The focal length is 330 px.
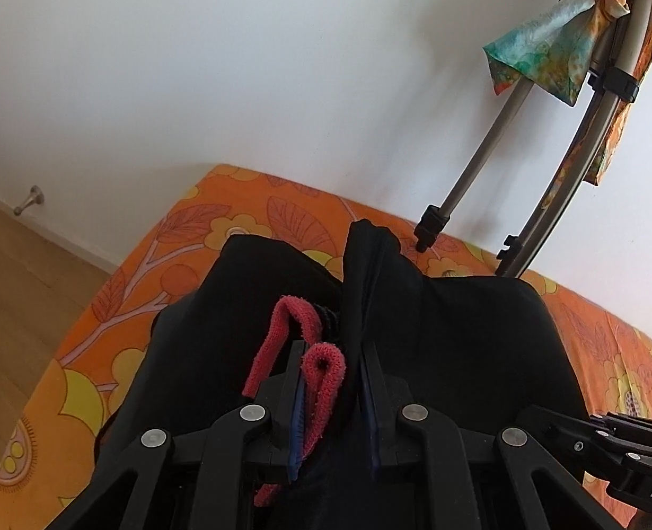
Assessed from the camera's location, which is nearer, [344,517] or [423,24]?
[344,517]

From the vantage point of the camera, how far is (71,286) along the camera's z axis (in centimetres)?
54.4

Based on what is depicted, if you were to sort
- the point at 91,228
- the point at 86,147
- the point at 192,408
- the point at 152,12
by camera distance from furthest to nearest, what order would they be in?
the point at 91,228, the point at 86,147, the point at 152,12, the point at 192,408

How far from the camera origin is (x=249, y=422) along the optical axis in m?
0.072

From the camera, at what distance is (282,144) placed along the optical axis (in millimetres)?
320

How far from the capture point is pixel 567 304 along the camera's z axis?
34.5 centimetres

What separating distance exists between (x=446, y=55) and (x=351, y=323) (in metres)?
0.259

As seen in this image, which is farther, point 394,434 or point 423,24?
point 423,24

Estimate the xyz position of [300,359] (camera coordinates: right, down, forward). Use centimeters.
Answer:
(-0.7, 2.8, 9.3)

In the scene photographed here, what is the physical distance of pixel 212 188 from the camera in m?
0.325

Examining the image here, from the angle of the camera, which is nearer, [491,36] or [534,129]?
[491,36]

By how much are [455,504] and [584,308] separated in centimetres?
46.4

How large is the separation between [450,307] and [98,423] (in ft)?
0.714

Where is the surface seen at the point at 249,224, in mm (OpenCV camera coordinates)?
(-71, -38, 299)

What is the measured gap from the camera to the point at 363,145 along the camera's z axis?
306mm

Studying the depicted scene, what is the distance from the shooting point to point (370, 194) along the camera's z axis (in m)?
0.341

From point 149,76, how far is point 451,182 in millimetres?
351

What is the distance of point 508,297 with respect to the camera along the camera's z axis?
0.163 meters

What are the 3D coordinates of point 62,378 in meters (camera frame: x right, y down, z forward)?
(-0.174, 0.074, 0.153)

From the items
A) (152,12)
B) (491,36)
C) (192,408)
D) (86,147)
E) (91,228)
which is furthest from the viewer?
(91,228)

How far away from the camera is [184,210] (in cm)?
29.2

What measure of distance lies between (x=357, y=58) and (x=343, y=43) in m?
0.019

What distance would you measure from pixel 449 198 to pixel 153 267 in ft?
0.866
